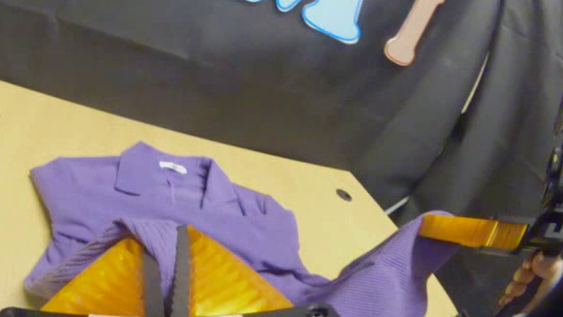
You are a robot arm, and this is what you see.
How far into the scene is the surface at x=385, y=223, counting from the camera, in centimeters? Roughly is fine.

About 85 cm

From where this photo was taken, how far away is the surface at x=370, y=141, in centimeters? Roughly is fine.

About 104 cm

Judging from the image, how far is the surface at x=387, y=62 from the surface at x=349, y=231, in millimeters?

About 531 mm

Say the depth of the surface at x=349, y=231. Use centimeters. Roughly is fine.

About 72 cm

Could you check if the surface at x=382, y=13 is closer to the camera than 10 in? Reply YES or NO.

NO

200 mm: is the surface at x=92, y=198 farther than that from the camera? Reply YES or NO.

YES

